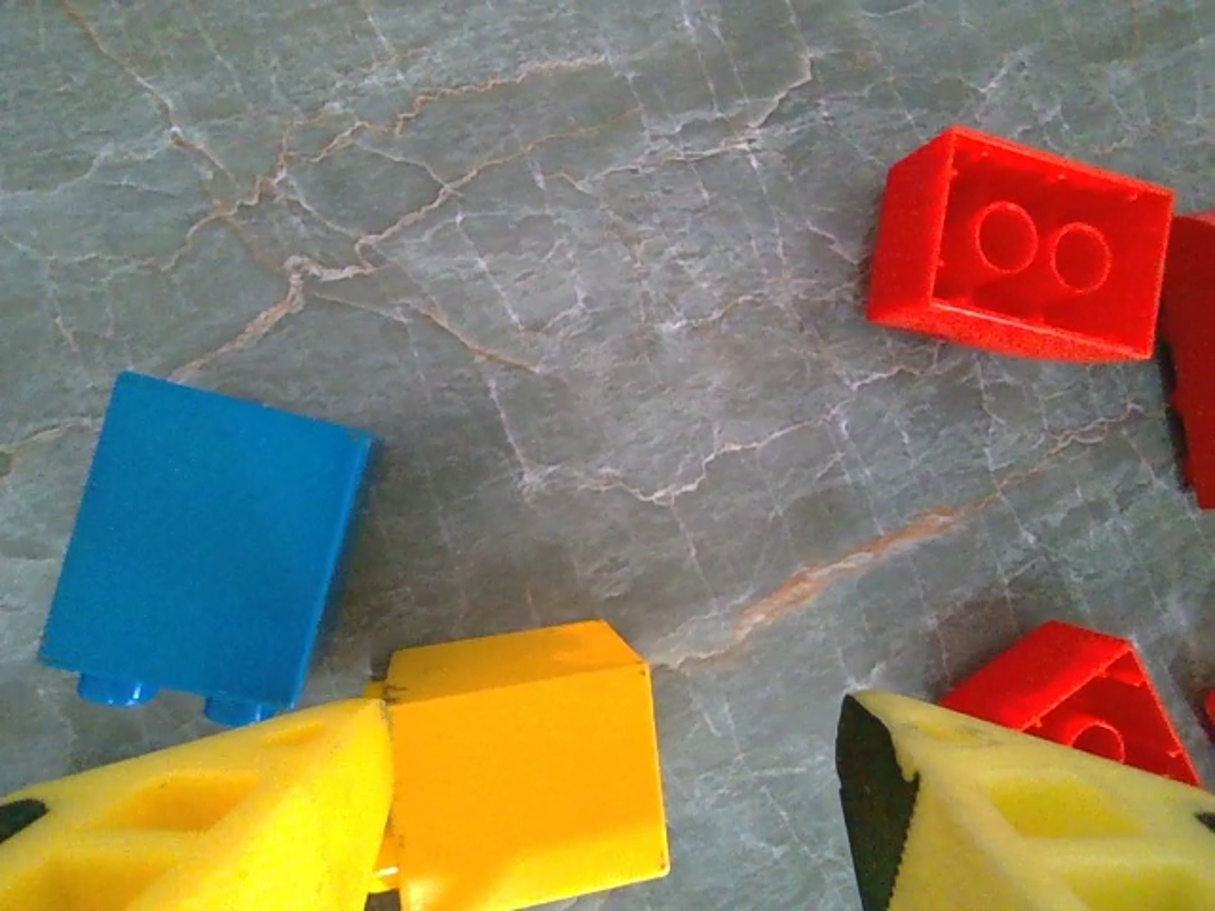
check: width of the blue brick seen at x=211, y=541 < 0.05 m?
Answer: Yep.
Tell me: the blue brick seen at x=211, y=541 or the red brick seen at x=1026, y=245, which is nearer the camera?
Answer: blue brick
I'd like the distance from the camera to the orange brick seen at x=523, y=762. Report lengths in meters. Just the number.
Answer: 0.103
